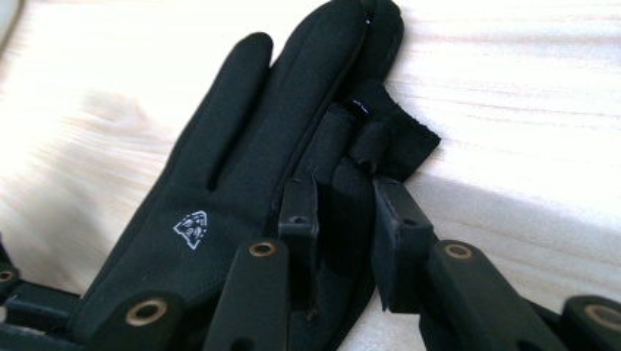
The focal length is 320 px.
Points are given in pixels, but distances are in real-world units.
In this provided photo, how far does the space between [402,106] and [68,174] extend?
22.0cm

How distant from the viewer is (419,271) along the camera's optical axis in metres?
0.073

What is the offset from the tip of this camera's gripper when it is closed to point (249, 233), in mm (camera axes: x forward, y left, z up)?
(0, 30, -14)

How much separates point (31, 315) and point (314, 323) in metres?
0.131

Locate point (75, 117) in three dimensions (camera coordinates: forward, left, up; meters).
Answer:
(0.227, 0.169, 0.042)

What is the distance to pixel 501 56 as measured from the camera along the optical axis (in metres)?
0.114

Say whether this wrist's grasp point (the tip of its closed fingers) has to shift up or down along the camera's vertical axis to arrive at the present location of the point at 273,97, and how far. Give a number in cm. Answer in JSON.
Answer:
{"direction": "up", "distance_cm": 3.6}

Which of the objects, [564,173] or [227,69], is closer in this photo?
[564,173]

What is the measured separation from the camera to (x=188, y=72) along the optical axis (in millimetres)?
186

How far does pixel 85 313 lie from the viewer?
13.0cm

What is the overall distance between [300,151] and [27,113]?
0.921 ft

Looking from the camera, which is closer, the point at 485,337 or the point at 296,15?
the point at 485,337

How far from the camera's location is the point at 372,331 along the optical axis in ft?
0.351

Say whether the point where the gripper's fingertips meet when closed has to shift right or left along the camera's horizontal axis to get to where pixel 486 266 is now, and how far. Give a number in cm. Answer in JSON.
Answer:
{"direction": "right", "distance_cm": 2.7}

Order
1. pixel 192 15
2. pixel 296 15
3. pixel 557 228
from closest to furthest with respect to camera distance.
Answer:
pixel 557 228, pixel 296 15, pixel 192 15

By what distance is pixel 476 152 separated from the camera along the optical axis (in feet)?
0.358

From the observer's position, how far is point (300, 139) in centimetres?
10.4

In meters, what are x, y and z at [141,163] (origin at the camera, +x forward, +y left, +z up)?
(0.184, 0.098, 0.007)

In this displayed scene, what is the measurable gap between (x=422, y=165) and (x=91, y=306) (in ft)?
0.459

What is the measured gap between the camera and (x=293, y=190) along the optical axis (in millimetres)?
89

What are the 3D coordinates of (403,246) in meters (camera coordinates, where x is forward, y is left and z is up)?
(0.071, -0.021, -0.016)

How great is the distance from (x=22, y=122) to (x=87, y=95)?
0.272 feet

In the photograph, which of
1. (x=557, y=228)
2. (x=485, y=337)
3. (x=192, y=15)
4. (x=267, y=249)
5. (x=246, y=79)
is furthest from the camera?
(x=192, y=15)

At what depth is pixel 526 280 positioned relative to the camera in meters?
0.095

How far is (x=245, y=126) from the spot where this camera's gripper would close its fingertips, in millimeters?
43

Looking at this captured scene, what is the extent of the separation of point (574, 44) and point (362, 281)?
10.5 cm
